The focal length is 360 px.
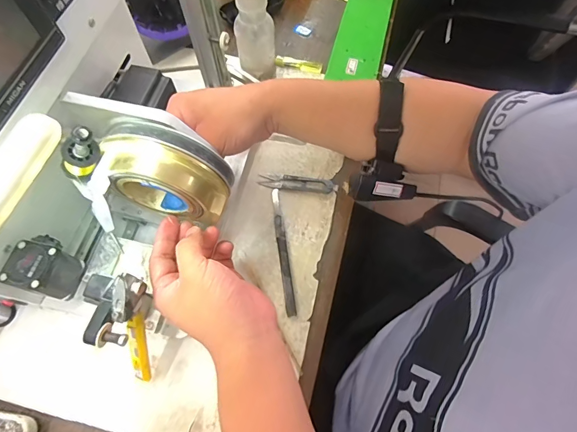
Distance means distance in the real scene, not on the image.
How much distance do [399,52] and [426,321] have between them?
2.388ft

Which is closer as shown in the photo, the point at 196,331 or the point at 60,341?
the point at 196,331

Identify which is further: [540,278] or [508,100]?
[508,100]

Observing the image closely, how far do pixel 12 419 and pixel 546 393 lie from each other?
1.519 ft

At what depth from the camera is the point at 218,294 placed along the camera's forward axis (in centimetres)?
29.7

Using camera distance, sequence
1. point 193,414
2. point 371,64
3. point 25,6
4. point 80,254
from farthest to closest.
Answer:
point 371,64
point 80,254
point 193,414
point 25,6

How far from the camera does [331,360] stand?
496 millimetres

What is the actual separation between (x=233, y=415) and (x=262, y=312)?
76 millimetres

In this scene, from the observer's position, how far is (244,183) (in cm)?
50.2

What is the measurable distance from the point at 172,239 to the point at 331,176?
0.241 m

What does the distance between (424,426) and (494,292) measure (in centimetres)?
13.0

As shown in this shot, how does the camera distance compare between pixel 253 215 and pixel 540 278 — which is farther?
pixel 253 215

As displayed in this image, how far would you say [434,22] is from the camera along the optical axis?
783 millimetres

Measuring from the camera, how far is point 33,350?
0.422 meters

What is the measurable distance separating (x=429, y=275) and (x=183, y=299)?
1.121 feet

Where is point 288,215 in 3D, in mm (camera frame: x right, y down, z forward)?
(0, -2, 483)

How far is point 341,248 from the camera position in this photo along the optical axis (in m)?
0.464

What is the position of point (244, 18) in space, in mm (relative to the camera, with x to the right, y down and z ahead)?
(-59, -269, 471)

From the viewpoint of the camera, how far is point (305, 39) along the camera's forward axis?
60.2 cm

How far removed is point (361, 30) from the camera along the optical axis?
0.590 meters

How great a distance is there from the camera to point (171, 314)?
0.316 metres

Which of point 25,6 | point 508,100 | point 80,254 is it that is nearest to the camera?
point 25,6

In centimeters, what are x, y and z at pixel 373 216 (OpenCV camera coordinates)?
(13.1, -0.2, 55.6)
